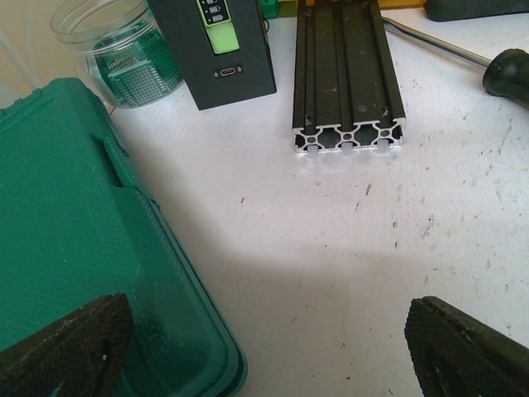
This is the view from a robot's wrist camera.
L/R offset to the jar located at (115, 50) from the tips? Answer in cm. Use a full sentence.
Lining my fingers up with the jar located at (115, 50) takes a sideways move of 10.9 centimetres left.
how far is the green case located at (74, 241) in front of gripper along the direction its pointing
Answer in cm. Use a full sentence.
In the gripper's forward direction, the gap from the tips to the green case located at (74, 241) measures 3.9 centimetres.
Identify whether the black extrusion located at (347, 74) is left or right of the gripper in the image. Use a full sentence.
The black extrusion located at (347, 74) lies to the gripper's right.
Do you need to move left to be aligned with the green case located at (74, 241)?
Yep
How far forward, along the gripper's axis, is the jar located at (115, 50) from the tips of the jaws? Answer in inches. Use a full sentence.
Moving straight along its axis, the tool tip reaches the level of the jar located at (115, 50) after 6.8 inches.
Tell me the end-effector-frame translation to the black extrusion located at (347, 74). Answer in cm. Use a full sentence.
The TCP reaches the black extrusion located at (347, 74) after a tool-frame translation of 4.4 centimetres right, 5.7 centimetres up and 13.5 centimetres forward.
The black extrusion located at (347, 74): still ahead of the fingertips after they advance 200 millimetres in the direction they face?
Nope
